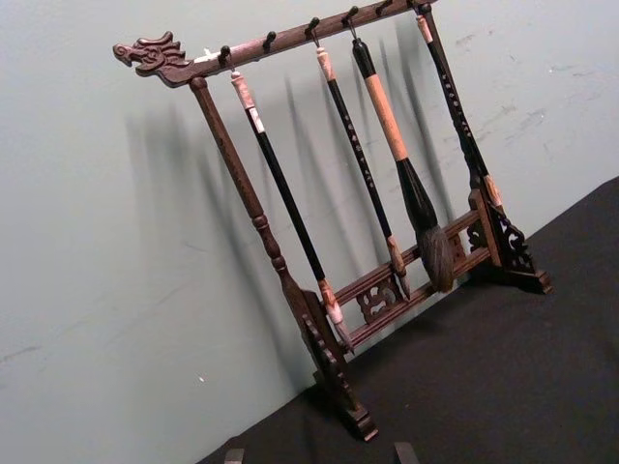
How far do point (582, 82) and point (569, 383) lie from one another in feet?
1.292

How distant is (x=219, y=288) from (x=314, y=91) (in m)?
0.220

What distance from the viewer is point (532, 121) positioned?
18.74 inches

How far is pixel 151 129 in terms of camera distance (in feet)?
1.106

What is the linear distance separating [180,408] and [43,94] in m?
0.318

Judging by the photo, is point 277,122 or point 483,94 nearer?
point 277,122

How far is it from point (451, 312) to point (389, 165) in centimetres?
17.4

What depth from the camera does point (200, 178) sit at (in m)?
0.360

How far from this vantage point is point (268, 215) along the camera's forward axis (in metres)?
0.386

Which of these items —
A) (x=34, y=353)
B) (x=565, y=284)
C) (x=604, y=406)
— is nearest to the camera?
(x=604, y=406)

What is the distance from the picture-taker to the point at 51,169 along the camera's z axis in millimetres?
317

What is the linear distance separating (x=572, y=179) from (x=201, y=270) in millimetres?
498

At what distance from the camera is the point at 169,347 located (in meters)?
0.378

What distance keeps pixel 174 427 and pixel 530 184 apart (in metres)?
0.513

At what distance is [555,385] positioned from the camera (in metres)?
0.308

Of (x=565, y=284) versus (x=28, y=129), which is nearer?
(x=28, y=129)

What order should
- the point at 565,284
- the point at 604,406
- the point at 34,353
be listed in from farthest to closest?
the point at 565,284, the point at 34,353, the point at 604,406

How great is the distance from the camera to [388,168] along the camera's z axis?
1.378 feet

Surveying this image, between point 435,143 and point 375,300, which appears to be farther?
point 435,143

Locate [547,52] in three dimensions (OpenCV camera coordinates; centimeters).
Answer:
(29.1, -21.4, 46.4)

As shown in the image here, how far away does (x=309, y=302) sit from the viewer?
1.039ft

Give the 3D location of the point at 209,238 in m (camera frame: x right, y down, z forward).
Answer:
(-0.099, 0.012, 0.373)

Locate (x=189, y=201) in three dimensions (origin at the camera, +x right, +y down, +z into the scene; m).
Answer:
(-0.115, -0.023, 0.360)
